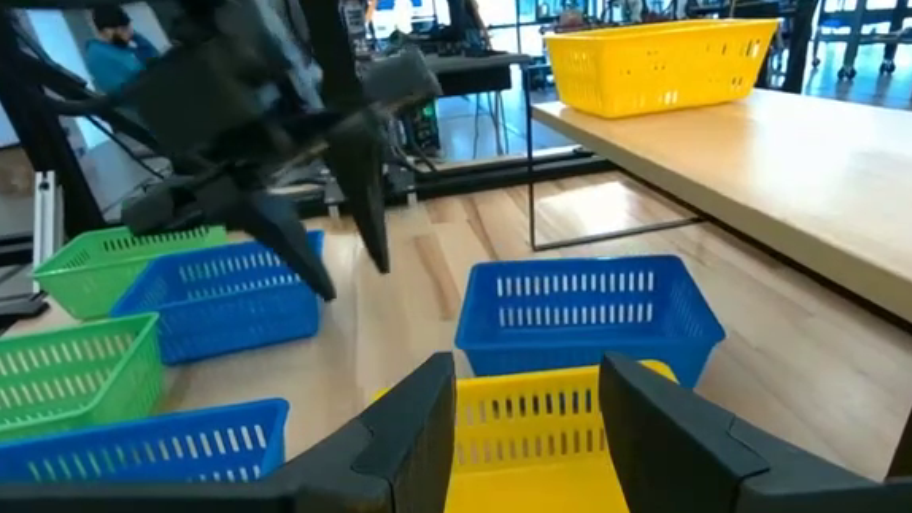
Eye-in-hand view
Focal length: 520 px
tool tip to the yellow basket seen at column 653, row 67, distance please
A. 15.5 centimetres
B. 33.8 centimetres
B.
What is the green basket seen at column 70, row 377's position relative to the fingertips, in the tool frame?
A. 31.0 centimetres left, 13.6 centimetres down and 22.3 centimetres forward
B. 31.0 centimetres left, 13.6 centimetres up and 22.3 centimetres forward
C. 31.0 centimetres right, 13.6 centimetres down and 22.3 centimetres forward
D. 31.0 centimetres right, 13.6 centimetres up and 22.3 centimetres forward
A.
Fingertips: closer than 20 centimetres to the blue basket seen at column 237, row 304?
A. Yes
B. No
B.
